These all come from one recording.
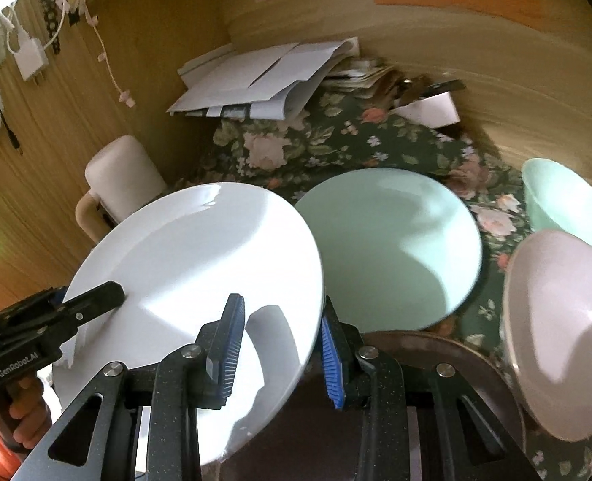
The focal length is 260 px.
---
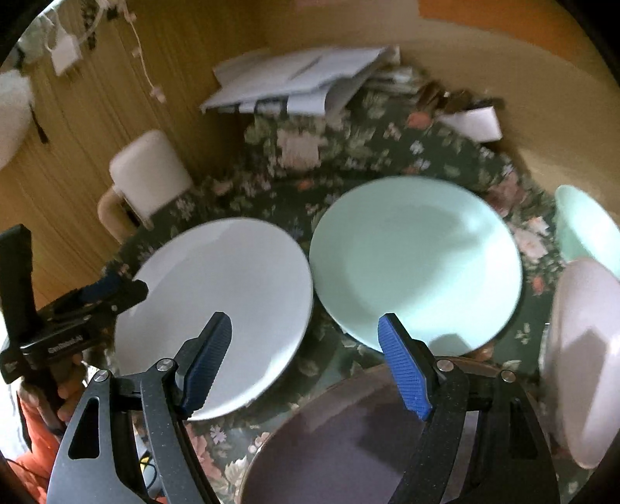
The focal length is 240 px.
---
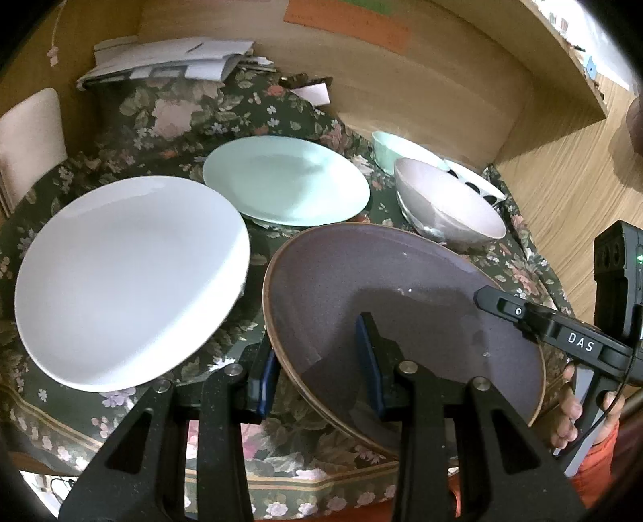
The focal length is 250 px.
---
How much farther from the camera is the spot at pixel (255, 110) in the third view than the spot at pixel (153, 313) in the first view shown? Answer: 102 mm
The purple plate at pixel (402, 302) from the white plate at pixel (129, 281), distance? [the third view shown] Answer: ~189 mm
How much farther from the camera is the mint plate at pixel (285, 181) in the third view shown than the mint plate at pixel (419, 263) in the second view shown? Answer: 80 mm
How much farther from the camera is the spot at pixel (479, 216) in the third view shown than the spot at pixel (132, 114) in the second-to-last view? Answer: 76 mm
